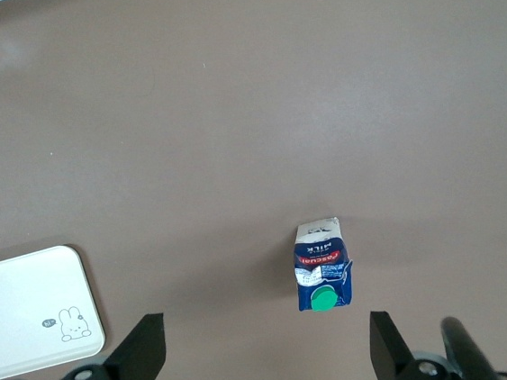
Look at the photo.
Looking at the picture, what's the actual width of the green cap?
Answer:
3.2 centimeters
